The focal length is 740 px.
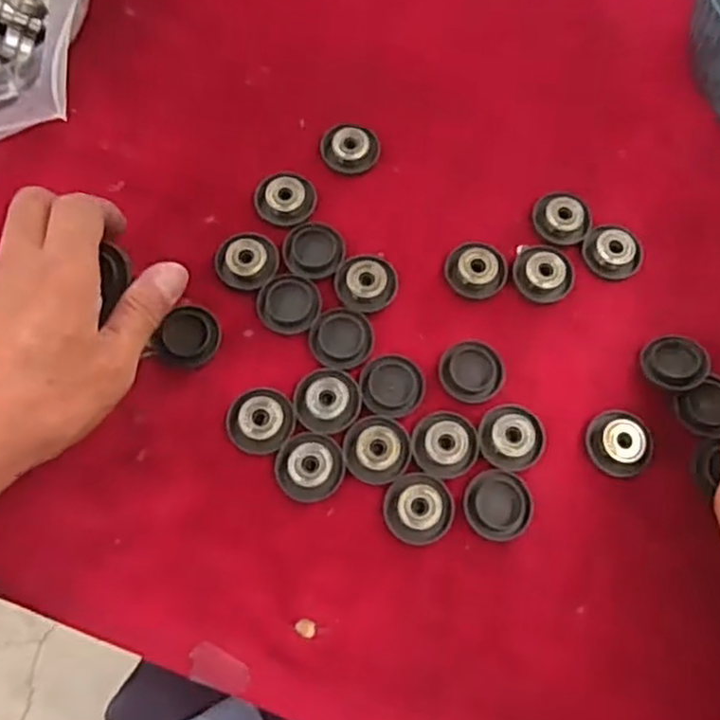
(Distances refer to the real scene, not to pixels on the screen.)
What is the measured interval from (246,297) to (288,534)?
0.410ft

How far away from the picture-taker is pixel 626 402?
383 millimetres

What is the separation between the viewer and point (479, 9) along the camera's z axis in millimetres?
471

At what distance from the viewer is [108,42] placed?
1.473 ft

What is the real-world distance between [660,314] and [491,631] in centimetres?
19.1

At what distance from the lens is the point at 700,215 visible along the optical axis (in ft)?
1.366

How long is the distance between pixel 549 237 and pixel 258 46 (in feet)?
0.713

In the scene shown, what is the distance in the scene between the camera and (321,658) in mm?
349

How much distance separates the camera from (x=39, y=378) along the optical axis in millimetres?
312

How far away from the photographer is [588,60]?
0.460m

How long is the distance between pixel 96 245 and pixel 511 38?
0.296 metres

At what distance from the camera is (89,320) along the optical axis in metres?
0.330

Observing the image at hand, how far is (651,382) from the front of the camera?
0.383 meters

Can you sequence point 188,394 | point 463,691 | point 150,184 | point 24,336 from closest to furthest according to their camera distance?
point 24,336 → point 463,691 → point 188,394 → point 150,184

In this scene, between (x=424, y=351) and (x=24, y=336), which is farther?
(x=424, y=351)

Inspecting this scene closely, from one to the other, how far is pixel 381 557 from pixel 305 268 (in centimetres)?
15.4

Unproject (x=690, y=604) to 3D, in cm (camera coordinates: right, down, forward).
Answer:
(15.9, 11.8, 35.5)

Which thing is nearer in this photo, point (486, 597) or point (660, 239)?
point (486, 597)

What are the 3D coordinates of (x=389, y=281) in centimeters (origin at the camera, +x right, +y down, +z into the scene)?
(1.6, -4.2, 39.5)

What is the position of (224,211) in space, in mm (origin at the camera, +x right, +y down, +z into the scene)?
(-77, -84, 419)

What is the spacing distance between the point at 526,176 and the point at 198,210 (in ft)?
0.624

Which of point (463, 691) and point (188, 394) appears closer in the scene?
point (463, 691)

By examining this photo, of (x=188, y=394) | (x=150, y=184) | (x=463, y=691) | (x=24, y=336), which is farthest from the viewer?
(x=150, y=184)
